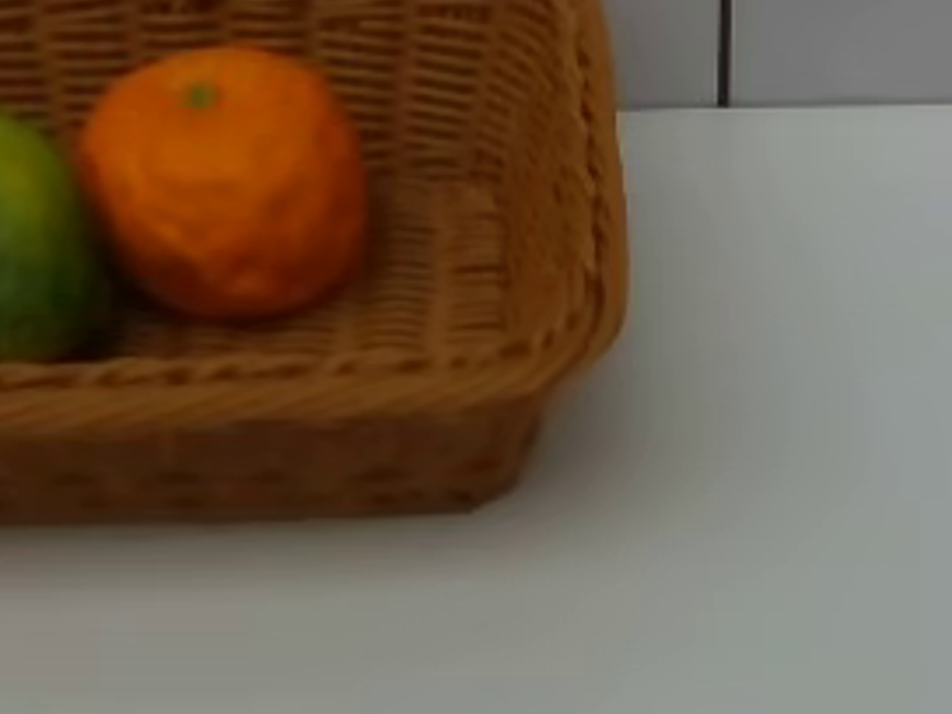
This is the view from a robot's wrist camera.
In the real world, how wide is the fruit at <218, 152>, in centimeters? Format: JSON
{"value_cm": 6.8}
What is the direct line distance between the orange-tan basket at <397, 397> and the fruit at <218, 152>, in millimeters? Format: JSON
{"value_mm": 107}
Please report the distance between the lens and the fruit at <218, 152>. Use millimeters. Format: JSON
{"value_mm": 536}
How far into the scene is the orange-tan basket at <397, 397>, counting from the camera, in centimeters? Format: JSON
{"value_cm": 47.4}
